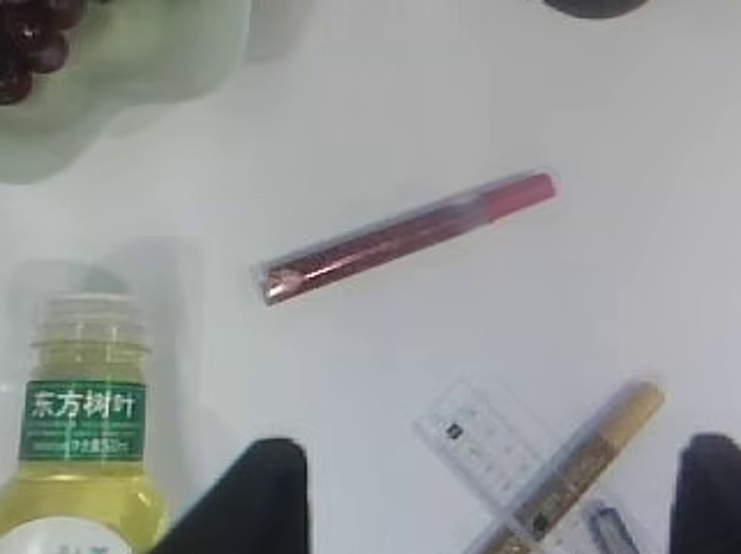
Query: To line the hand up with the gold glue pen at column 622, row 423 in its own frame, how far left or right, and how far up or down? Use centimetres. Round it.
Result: The alignment correction needed for the gold glue pen at column 622, row 423 in the gripper's own frame is 6 centimetres to the right and 18 centimetres down.
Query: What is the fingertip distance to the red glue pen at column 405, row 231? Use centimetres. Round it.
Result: The distance separating the red glue pen at column 405, row 231 from the fingertips is 35 centimetres.
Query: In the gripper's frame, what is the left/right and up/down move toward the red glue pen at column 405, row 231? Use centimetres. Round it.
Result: The sideways and vertical offset from the gripper's axis to the red glue pen at column 405, row 231 is 3 centimetres to the left and 10 centimetres down.
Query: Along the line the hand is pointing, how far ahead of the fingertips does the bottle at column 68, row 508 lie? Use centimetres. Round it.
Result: The axial distance from the jaws to the bottle at column 68, row 508 is 21 centimetres.
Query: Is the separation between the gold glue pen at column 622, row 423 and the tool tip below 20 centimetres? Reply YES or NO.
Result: NO
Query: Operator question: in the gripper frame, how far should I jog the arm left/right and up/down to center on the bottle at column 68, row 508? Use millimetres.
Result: In the gripper's own frame, pointing the fingers straight at the bottle at column 68, row 508 calls for a shift of 135 millimetres to the left and 149 millimetres down.
